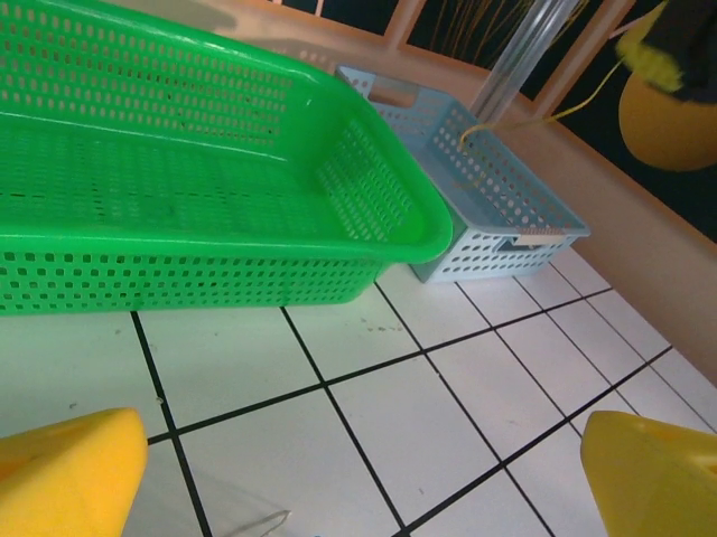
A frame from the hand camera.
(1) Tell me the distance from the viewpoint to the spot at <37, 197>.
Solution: Somewhere near 30.3 cm.
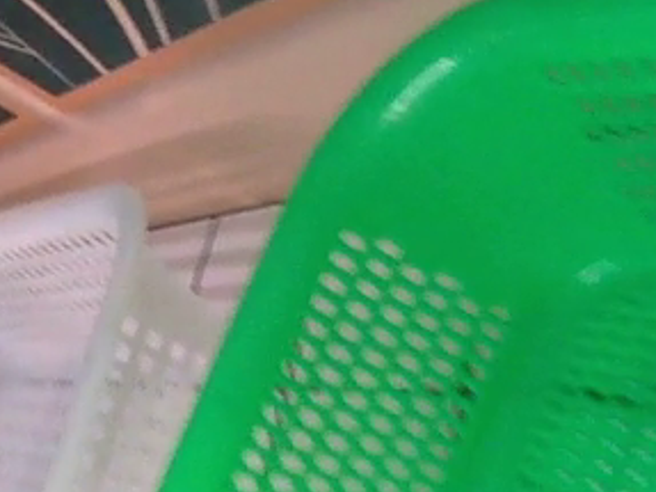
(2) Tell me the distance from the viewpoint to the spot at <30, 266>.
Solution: Somewhere near 45.0 cm.
